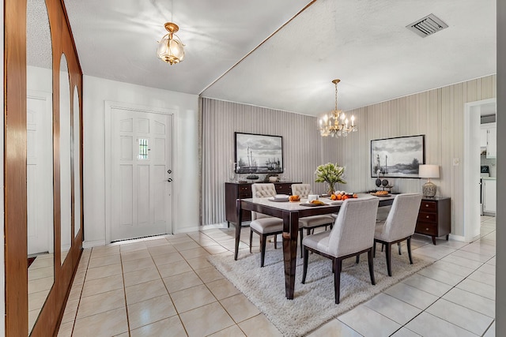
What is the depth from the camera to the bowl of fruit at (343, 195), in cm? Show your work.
Edges: (330, 195), (357, 195)
Physical size parallel to the image plane ≈ 34.3 cm
Size in pixels = 357 − 330 = 27 px
Focal length ≈ 240 px
Depth = focal length × physical size / size in pixels = 240 × 34.3 / 27 = 304.9 cm
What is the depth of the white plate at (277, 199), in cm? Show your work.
Edges: (268, 198), (289, 198)
Physical size parallel to the image plane ≈ 25.8 cm
Size in pixels = 289 − 268 = 21 px
Depth = focal length × physical size / size in pixels = 240 × 25.8 / 21 = 294.9 cm
